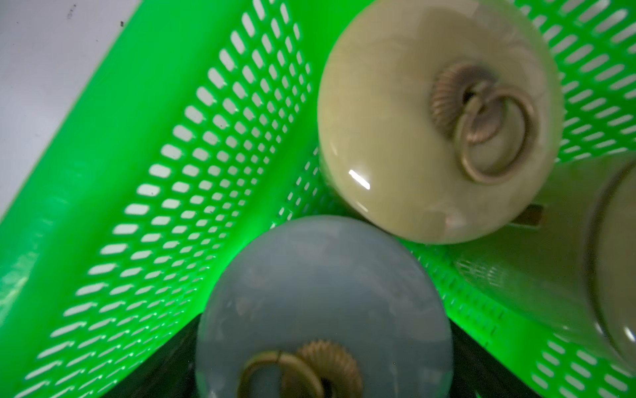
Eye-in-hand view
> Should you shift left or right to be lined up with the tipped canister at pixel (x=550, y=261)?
Right, judging by the image.
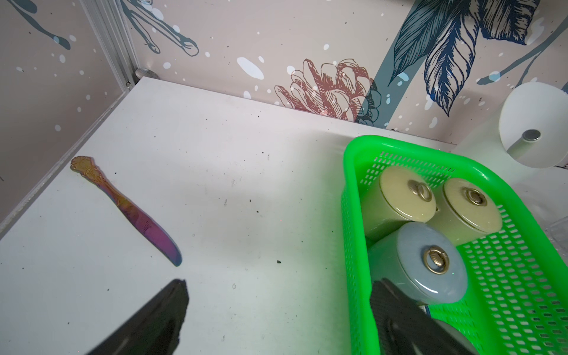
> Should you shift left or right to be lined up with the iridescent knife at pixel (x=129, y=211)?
Left, judging by the image.
